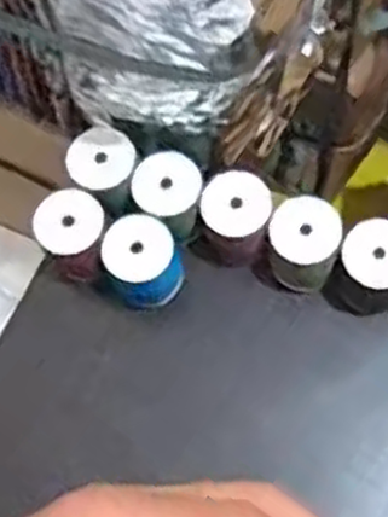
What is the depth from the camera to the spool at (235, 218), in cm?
72.2
